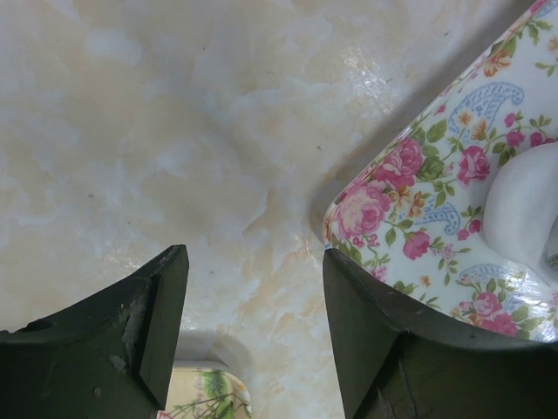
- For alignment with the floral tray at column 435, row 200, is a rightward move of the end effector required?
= Yes
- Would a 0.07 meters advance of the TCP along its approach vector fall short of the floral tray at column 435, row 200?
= No
